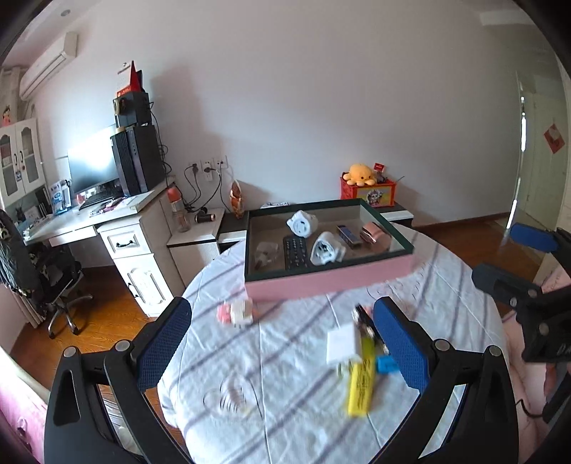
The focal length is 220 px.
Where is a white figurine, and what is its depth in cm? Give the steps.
Pixel: (302, 223)
Edges: (293, 233), (312, 214)
Span in pixels = sqrt((312 - 293)**2 + (233 - 214)**2) = 27 px
True span ~ 5.3 cm
Depth = focal length * true span / span in pixels = 220 * 5.3 / 27 = 43.2 cm
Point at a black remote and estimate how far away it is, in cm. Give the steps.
Pixel: (296, 256)
Edges: (284, 252), (307, 250)
Span in pixels = sqrt((307 - 284)**2 + (252 - 250)**2) = 23 px
True span ~ 4.2 cm
Depth = focal length * true span / span in pixels = 220 * 4.2 / 23 = 40.2 cm
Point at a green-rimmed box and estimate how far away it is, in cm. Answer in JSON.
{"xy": [363, 266], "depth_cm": 31.5}
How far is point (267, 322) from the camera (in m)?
0.292
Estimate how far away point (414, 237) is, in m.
0.435
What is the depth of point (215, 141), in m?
1.226
